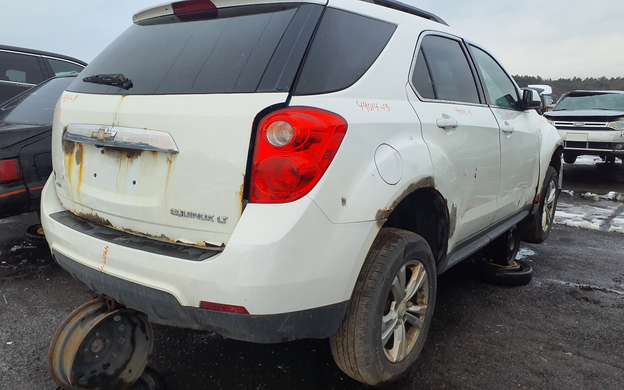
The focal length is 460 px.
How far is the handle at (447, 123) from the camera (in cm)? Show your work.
Edges: (436, 123), (457, 123)
True size ~ 10.0 cm
Apparent size = 457 - 436 = 21 px
Distance = focal length * true size / apparent size = 460 * 10.0 / 21 = 219.0 cm
